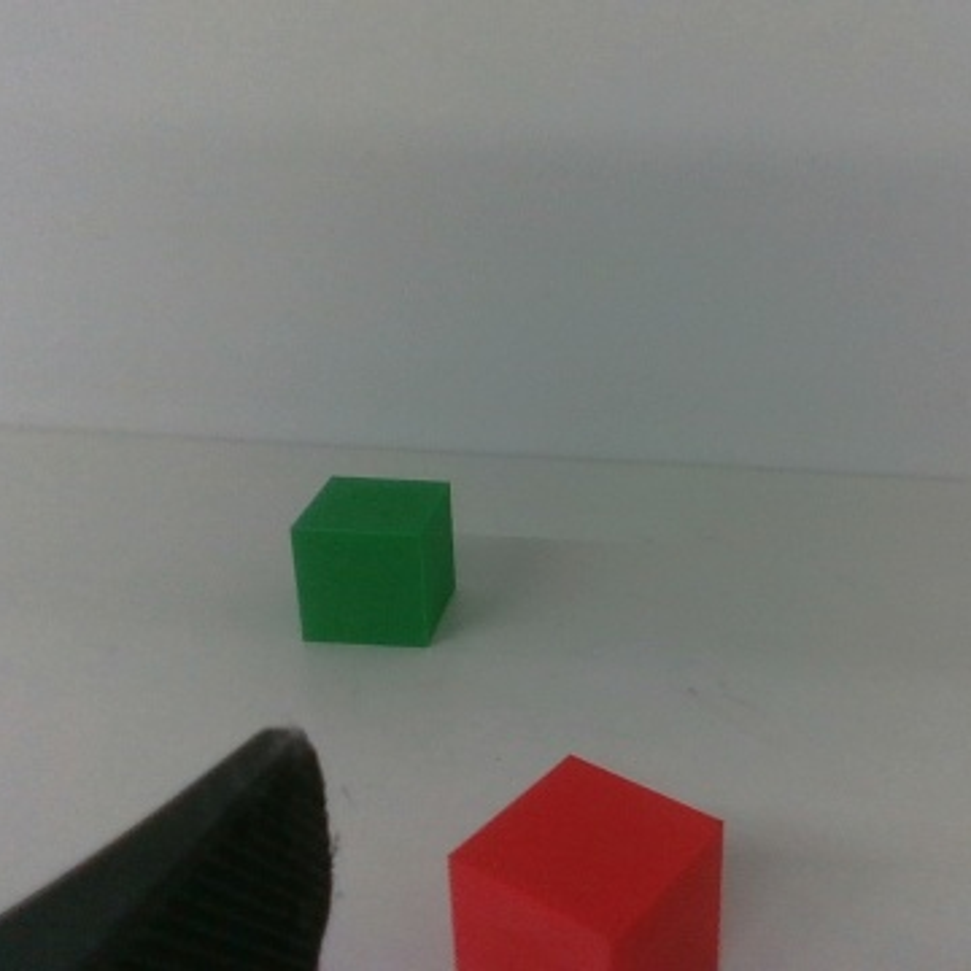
Which one's nearer to the gripper jaws — the red cube seen at (586, 869) or the green cube seen at (370, 562)?
Answer:
the red cube
